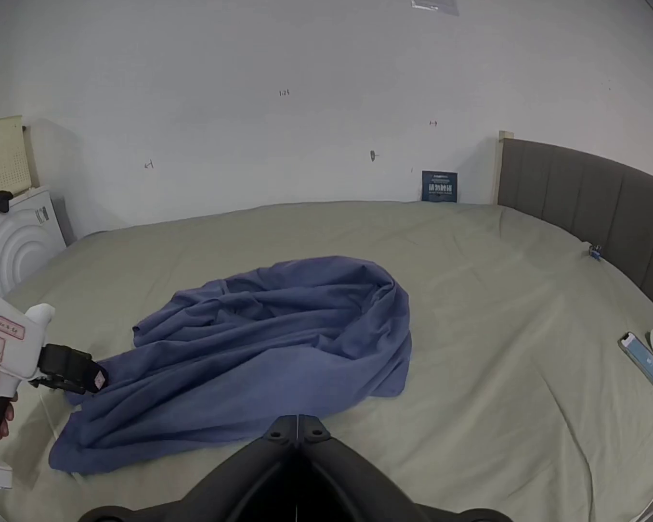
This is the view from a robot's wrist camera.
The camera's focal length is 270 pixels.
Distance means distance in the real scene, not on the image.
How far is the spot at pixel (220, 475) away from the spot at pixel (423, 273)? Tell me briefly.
~488 mm

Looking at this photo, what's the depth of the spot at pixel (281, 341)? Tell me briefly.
Depth: 308 mm.

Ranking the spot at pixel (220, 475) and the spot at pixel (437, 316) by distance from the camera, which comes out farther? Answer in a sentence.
It would be the spot at pixel (437, 316).

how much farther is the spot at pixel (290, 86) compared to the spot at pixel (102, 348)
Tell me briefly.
About 646 mm.

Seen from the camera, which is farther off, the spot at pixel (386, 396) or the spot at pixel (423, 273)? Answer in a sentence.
I think the spot at pixel (423, 273).

